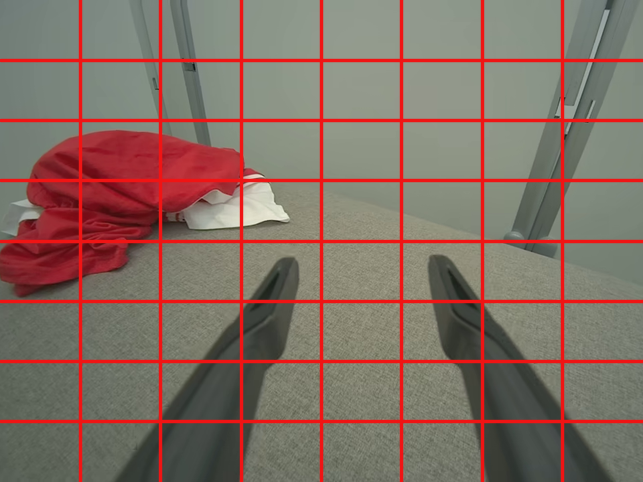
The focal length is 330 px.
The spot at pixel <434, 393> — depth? 7.9in
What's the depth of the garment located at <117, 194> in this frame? 13.5in
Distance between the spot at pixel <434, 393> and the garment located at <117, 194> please 13.3in
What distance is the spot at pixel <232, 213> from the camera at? 15.4in
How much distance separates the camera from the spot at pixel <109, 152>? 13.9in
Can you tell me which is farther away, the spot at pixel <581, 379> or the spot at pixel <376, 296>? The spot at pixel <376, 296>
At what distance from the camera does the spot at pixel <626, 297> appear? 11.2in
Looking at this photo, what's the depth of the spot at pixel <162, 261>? 13.2in
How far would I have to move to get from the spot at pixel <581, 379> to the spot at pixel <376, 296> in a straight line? 6.1in
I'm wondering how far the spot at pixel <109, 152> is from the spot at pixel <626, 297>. 20.9in
